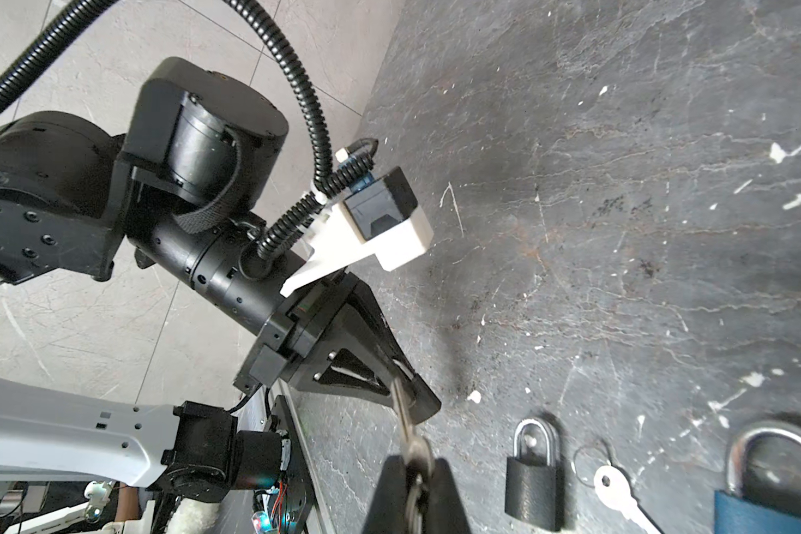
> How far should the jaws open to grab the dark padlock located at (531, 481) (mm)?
31 mm
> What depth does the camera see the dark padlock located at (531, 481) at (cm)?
19.8 cm
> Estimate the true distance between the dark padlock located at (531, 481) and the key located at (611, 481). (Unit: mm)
40 mm
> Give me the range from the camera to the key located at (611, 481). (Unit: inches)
7.1 in
